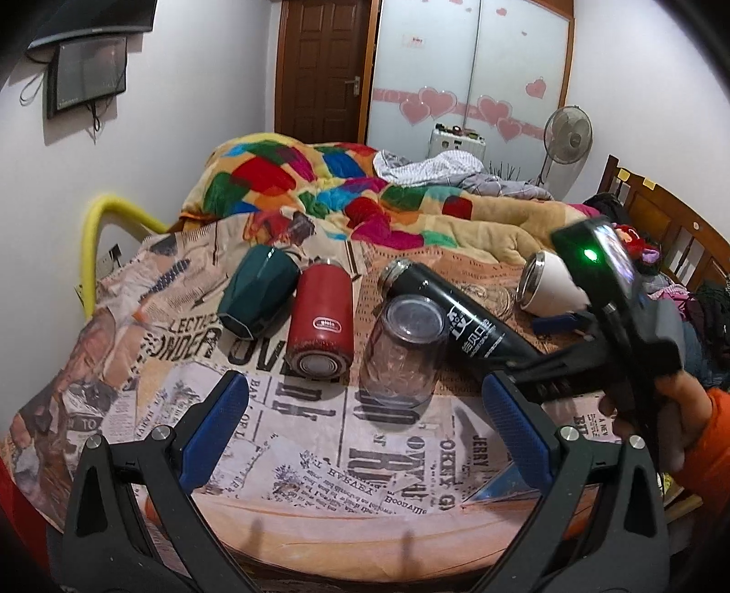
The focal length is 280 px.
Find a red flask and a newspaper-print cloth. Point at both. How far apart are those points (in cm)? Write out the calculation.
Red flask: pixel (320, 345), depth ≈ 21.8 cm
Newspaper-print cloth: pixel (310, 447), depth ≈ 20.3 cm
Difference in the image plane ≈ 8.6 cm
Depth difference = 21.8 - 20.3 = 1.5 cm
Distance = √(difference in the image plane² + depth difference²) = √(8.6² + 1.5²) = 8.7 cm
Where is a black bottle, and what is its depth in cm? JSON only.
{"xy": [480, 340], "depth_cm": 22.7}
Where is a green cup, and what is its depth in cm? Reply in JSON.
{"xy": [262, 285], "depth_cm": 26.4}
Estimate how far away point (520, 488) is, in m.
0.173
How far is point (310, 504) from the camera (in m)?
0.167
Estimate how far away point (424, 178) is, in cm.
83.5
